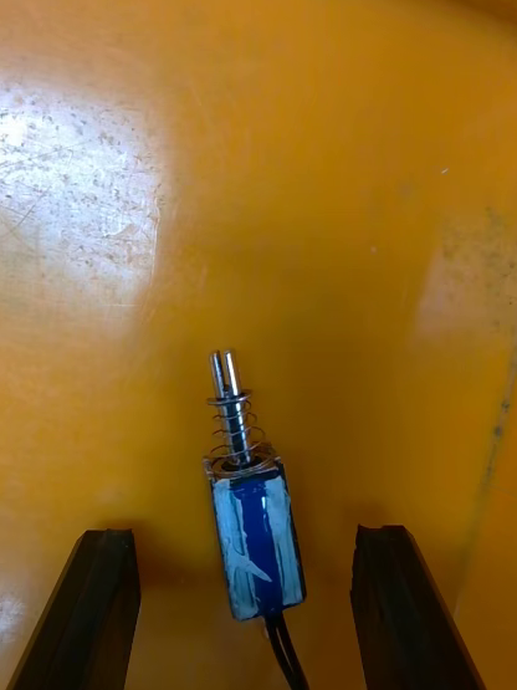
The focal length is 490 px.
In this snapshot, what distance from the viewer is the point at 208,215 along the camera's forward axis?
0.339 ft

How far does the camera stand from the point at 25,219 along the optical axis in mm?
96

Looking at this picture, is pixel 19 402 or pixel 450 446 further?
pixel 450 446

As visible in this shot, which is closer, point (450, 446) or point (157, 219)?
point (157, 219)

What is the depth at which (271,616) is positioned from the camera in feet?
0.333

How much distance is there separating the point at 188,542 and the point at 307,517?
0.028 meters

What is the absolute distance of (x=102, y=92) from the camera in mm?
96

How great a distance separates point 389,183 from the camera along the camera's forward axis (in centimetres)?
11.0

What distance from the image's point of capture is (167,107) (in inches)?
3.89

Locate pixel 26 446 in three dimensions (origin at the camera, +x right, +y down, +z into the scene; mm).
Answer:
(-48, 21, 102)

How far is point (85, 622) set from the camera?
7.9cm

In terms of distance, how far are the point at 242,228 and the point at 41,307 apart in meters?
0.045

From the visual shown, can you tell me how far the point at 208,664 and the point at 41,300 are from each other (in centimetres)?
9.1

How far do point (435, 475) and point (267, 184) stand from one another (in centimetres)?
8.0

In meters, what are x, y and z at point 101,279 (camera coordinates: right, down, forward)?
(-0.033, -0.014, 0.101)

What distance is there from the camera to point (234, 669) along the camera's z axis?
0.387ft

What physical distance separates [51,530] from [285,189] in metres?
0.089

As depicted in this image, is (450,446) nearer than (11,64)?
No

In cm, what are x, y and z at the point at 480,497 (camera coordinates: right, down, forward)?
(5.6, 3.8, 12.5)

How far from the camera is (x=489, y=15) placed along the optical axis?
110mm

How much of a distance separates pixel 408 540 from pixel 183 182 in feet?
0.278
